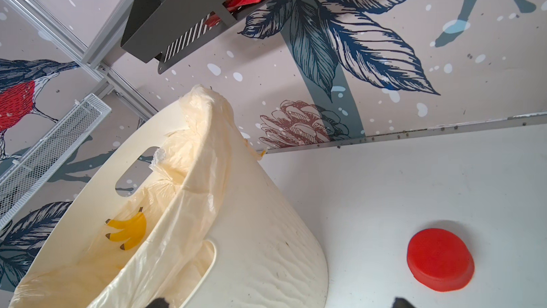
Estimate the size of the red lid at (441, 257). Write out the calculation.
Physical size ≈ 7.0 cm
Edges: (425, 285), (455, 235)
Apparent size = sqrt((455 - 425)^2 + (285 - 235)^2) = 58 px
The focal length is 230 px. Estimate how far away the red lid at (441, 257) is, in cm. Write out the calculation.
Distance = focal length * physical size / apparent size = 230 * 7.0 / 58 = 27.8 cm
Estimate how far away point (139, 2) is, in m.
0.361
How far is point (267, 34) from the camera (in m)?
0.428
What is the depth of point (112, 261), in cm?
30.7
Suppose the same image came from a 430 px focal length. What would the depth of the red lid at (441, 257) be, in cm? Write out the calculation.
Distance = focal length * physical size / apparent size = 430 * 7.0 / 58 = 51.9 cm
